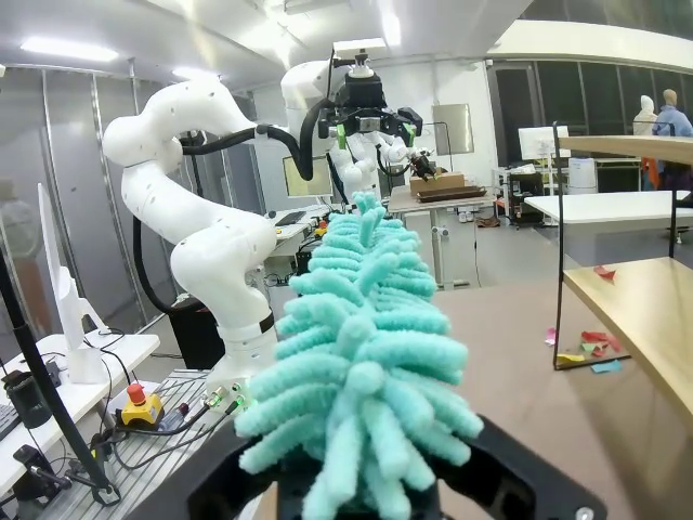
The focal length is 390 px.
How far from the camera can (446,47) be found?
4.563m

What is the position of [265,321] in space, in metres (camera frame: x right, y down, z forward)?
(-0.162, 0.101, 0.768)

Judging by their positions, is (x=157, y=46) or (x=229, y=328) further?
(x=157, y=46)

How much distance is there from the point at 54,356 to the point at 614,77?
7525 mm

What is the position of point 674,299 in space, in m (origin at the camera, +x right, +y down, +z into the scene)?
(0.374, 0.033, 0.333)

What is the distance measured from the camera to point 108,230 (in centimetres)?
339.3

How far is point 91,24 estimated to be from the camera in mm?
2232

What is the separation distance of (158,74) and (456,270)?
13.057ft

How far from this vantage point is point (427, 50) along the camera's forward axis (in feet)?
15.323

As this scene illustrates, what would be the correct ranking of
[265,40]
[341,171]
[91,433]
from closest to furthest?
1. [91,433]
2. [341,171]
3. [265,40]

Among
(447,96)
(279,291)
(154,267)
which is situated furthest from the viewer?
(447,96)

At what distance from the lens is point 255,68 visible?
4456mm

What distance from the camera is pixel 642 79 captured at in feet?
15.244

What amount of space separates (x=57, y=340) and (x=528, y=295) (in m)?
1.465

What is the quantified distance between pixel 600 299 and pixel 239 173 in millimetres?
5361

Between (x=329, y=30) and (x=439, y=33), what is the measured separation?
4.472 ft

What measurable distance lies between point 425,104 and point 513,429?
5970mm

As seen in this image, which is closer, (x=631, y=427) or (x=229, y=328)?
(x=631, y=427)

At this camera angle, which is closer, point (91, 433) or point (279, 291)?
point (91, 433)

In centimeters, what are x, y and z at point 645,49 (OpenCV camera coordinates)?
(487.4, -360.6, 422.8)

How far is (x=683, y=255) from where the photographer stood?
3.067m

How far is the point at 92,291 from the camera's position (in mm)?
3131

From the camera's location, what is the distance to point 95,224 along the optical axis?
10.533 feet
